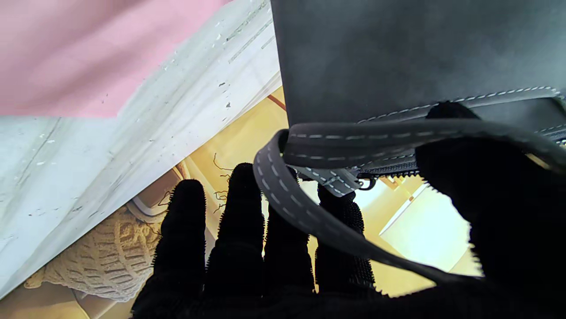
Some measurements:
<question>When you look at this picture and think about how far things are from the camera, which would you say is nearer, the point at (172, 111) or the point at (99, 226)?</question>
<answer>The point at (172, 111) is nearer.</answer>
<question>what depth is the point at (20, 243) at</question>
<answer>About 309 mm.</answer>
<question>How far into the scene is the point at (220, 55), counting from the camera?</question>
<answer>280 mm, roughly.</answer>
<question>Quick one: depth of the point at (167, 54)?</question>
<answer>I'd say 215 mm.</answer>
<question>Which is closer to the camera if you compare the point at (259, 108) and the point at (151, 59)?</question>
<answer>The point at (151, 59) is nearer.</answer>
